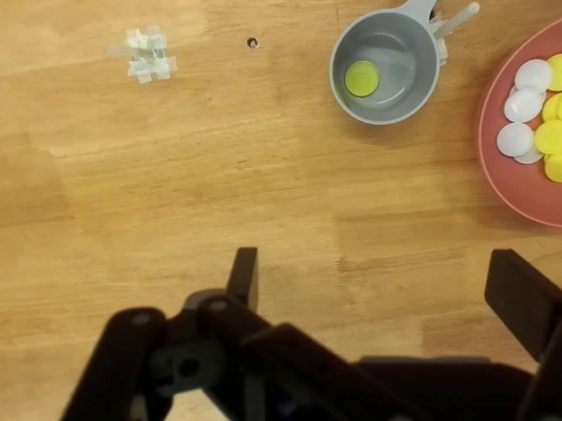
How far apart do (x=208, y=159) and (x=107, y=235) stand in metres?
0.14

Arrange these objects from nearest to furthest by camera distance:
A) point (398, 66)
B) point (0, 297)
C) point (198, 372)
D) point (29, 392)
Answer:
point (198, 372) → point (398, 66) → point (0, 297) → point (29, 392)

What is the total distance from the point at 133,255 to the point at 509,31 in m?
0.42

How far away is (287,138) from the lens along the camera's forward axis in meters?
0.42

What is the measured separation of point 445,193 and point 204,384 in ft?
1.17

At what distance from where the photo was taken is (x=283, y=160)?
423 mm

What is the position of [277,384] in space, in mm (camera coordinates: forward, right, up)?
(88, -1, -36)

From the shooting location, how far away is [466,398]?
0.08 metres

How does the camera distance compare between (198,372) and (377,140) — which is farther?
(377,140)

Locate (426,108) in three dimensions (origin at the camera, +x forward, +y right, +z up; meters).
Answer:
(0.396, 0.135, 0.095)

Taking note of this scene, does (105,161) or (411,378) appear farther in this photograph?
(105,161)

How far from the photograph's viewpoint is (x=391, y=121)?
0.35 m

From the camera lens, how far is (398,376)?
0.09 m

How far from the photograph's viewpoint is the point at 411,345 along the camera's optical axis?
18.58 inches

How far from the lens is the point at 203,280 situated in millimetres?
471

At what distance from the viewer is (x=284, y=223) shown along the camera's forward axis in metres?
0.44

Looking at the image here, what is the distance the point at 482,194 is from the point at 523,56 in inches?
5.01

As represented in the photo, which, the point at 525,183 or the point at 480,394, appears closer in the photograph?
the point at 480,394

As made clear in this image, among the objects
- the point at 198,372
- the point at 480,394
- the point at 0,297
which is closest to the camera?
the point at 480,394

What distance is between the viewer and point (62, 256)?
47.9 centimetres

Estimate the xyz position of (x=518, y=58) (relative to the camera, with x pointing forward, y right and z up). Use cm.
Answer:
(37.1, 20.7, 13.3)

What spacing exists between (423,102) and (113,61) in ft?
0.93

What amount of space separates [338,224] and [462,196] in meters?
0.12
